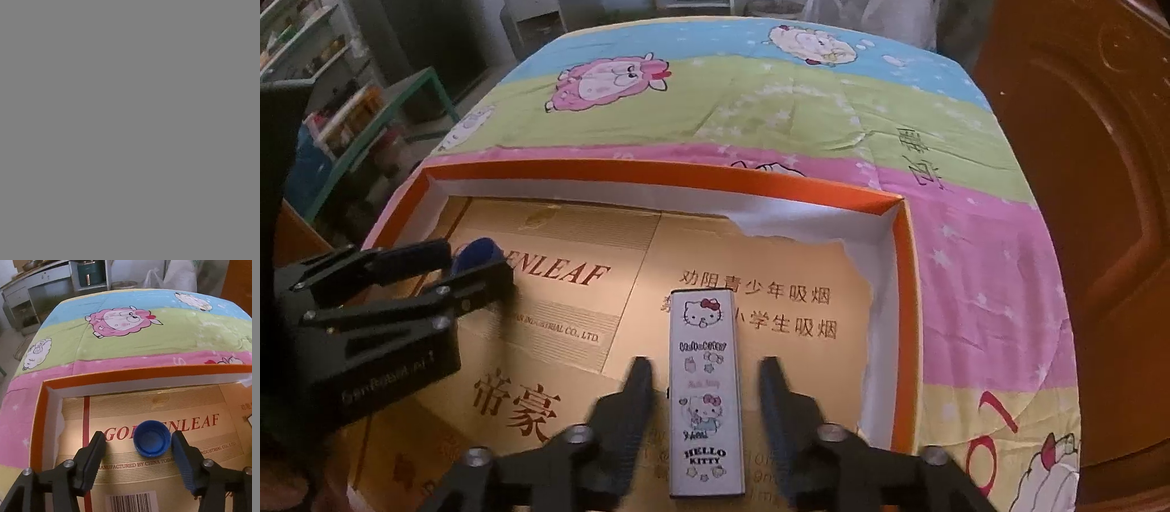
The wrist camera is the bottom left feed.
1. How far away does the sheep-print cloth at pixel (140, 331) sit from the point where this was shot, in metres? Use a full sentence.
Relative to the camera, the sheep-print cloth at pixel (140, 331) sits at a depth of 0.217m.
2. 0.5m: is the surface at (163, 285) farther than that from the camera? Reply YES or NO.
YES.
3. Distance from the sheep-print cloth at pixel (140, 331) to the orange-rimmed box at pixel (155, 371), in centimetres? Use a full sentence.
The actual distance between the orange-rimmed box at pixel (155, 371) and the sheep-print cloth at pixel (140, 331) is close to 11.3cm.
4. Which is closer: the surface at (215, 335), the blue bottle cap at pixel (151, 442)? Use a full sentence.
Of the surface at (215, 335) and the blue bottle cap at pixel (151, 442), the one in front from the camera's view is the blue bottle cap at pixel (151, 442).
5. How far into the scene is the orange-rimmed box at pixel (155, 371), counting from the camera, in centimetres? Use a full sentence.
The orange-rimmed box at pixel (155, 371) lies at roughly 13.0cm from the camera.
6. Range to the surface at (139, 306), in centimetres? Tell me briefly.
The depth of the surface at (139, 306) is 26.8cm.
